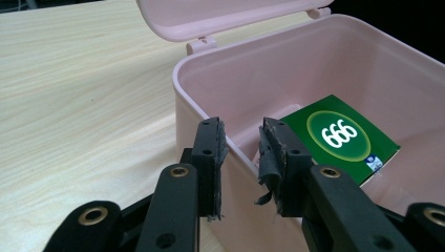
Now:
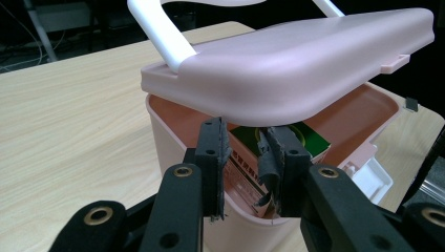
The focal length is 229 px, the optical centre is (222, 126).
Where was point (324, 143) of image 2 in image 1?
[393, 146]
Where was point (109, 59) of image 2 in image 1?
[104, 13]
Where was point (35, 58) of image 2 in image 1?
[12, 7]
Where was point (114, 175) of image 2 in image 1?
[114, 165]
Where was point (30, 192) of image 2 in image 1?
[1, 183]
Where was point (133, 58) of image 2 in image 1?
[134, 14]
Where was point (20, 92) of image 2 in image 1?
out of view
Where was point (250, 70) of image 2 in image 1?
out of view
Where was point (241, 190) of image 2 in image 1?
hidden
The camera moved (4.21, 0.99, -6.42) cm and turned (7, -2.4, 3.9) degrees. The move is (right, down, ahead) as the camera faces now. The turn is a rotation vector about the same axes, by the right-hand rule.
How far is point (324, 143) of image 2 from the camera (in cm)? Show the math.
Same point in image 1: (393, 146)
Lens distortion: small
Corrected for the turn = (393, 146) rotated by (-7, 2.4, -3.9) degrees = (413, 163)
Disparity in x = 413 - 324 = 89 px
Pixels from centre = 413 - 222 = 191 px
Depth = (focal length * move right - pixels from centre * move ahead) / disparity = (229 * 4.21 - 191 * (-6.42)) / 89 = (964.09 - (-1226.22)) / 89 = 2190.31 / 89 = 24.6 cm
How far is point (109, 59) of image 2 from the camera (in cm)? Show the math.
Same point in image 1: (104, 13)
Lens distortion: small
Corrected for the turn = (104, 13) rotated by (-7, 2.4, -3.9) degrees = (115, 55)
Disparity in x = 115 - 109 = 6 px, too small to triangulate
Depth ≈ 49.7 cm
